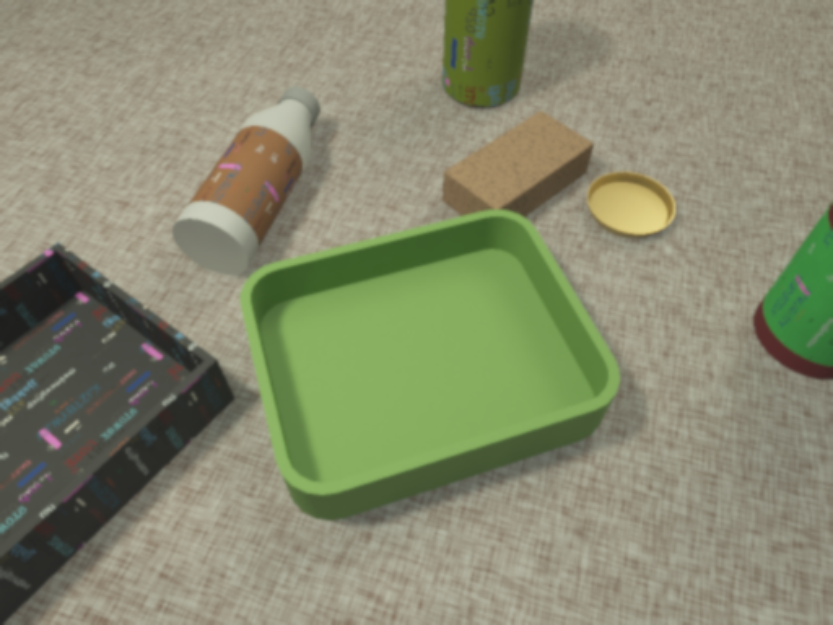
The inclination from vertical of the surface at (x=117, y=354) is 90°.
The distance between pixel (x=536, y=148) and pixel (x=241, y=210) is 21 cm.
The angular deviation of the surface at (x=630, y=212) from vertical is 90°.
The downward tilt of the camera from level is 54°.
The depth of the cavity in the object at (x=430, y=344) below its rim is 3 cm.
